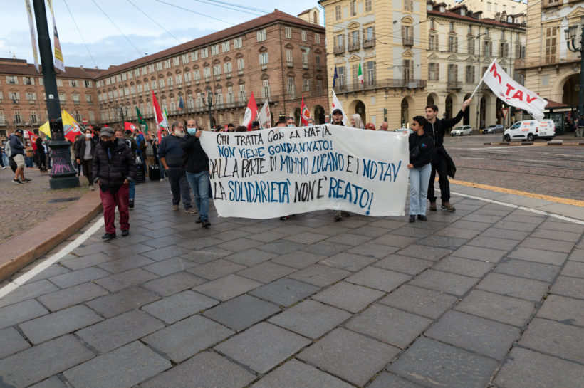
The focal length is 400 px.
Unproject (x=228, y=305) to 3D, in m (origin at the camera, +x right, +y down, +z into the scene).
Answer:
(-0.52, 0.91, 3.26)

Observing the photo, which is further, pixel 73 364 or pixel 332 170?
pixel 332 170

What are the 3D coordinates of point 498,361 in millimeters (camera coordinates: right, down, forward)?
(1209, 982, 2348)

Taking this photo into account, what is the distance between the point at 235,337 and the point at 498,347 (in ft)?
5.56

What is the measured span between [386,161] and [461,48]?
47.0 meters

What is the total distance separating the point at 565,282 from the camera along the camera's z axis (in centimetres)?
339

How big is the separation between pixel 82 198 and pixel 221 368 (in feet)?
25.0

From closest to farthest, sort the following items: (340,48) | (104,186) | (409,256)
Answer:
(409,256)
(104,186)
(340,48)

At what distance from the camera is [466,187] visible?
335 inches

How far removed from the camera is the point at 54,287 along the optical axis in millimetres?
3838

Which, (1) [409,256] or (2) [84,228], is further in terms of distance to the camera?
(2) [84,228]

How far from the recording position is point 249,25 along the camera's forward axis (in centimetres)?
4959

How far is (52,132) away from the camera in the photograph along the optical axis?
1063cm

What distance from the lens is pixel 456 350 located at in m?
2.47

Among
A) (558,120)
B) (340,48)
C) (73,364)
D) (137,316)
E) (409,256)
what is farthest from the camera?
(340,48)

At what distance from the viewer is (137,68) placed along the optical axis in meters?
68.2

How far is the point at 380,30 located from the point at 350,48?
3.88 m

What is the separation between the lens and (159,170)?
13.1 m

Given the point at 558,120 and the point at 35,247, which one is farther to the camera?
the point at 558,120

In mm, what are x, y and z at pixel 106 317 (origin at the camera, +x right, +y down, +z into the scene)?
(-1451, 964, 3131)

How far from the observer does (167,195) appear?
383 inches

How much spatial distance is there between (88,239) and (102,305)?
106 inches

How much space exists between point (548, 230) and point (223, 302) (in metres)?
4.13
